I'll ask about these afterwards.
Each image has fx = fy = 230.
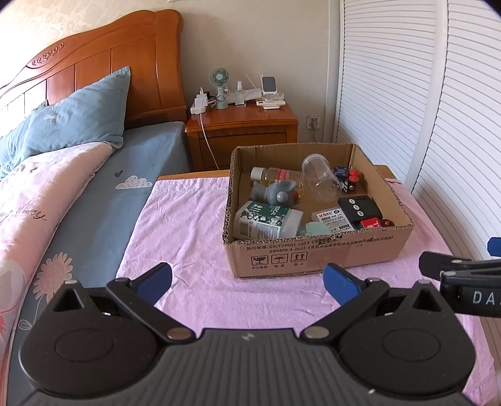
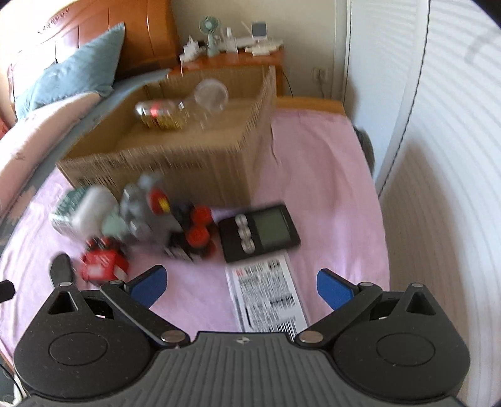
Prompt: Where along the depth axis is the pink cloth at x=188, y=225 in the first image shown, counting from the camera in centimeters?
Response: 39.4 centimetres

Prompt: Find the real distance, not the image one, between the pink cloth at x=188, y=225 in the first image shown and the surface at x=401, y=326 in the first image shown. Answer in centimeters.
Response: 37.2 centimetres

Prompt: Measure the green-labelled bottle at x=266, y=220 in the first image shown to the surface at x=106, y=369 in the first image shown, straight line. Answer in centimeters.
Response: 26.1 centimetres

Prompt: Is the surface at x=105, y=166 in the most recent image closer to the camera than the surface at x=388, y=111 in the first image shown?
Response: yep

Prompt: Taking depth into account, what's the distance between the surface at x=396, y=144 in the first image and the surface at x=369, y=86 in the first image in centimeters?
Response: 31.6 centimetres

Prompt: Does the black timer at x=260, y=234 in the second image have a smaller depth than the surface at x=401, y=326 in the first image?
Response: nope

